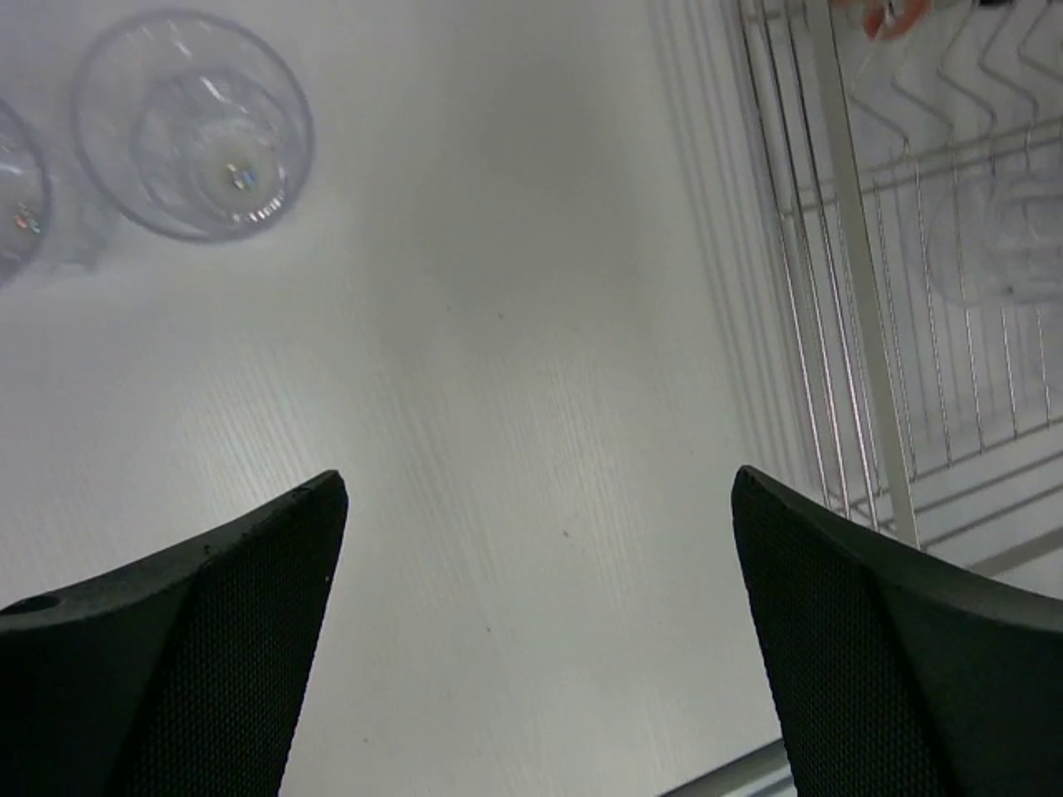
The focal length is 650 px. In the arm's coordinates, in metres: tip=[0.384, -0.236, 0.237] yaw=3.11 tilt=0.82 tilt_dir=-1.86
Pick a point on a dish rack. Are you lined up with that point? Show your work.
Dish rack: at (924, 382)
Going straight down, the gripper lands at: (430, 398)
Error right in the image ~ 0.342 m
Error up in the image ~ 0.002 m
Image right, in the arm's axes = (cos(yaw), sin(yaw)) = (cos(3.11), sin(3.11)) = (-1.000, 0.032)
Image up, in the arm's axes = (-sin(yaw), cos(yaw)) = (-0.032, -1.000)
Move = error right * image right + error up * image up = 0.342 * (-1.000, 0.032) + 0.002 * (-0.032, -1.000) = (-0.342, 0.009) m
Target = tip + move = (0.384, -0.236) + (-0.342, 0.009) = (0.042, -0.227) m
Distance to move = sqrt((-0.342)**2 + 0.009**2) = 0.342 m
Lined up (within 0.02 m)? 0.342 >= 0.02, so no
